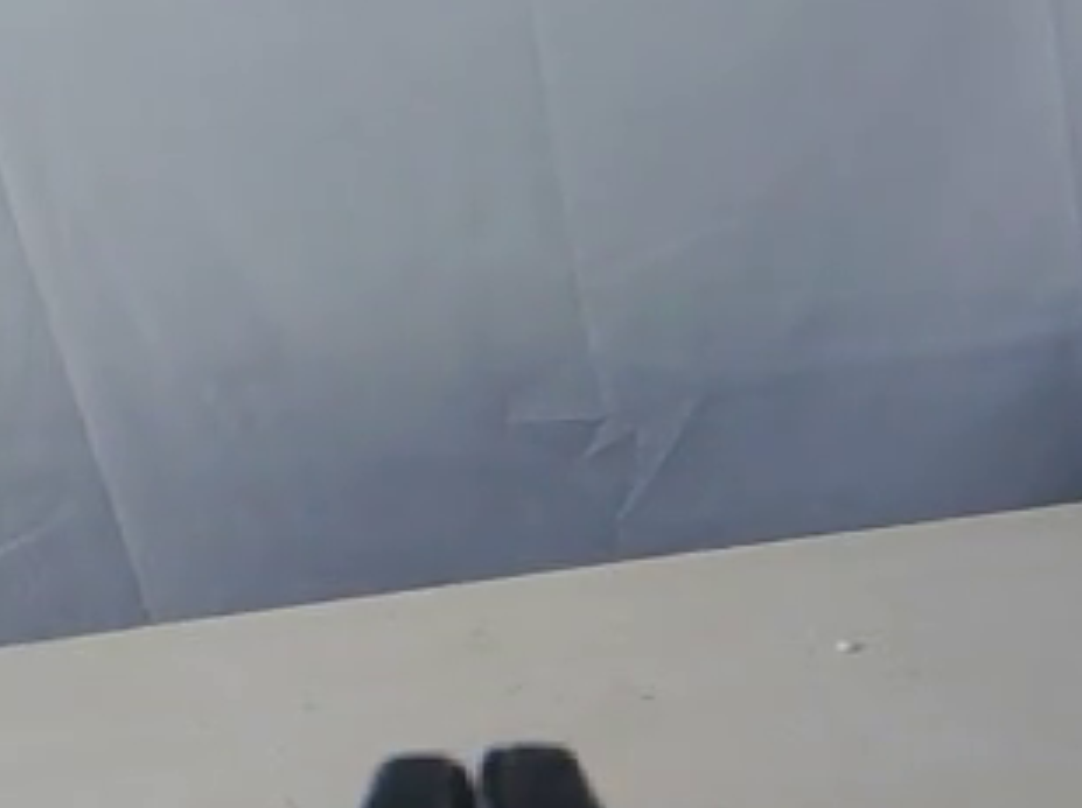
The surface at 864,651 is zero centimetres above the tabletop.
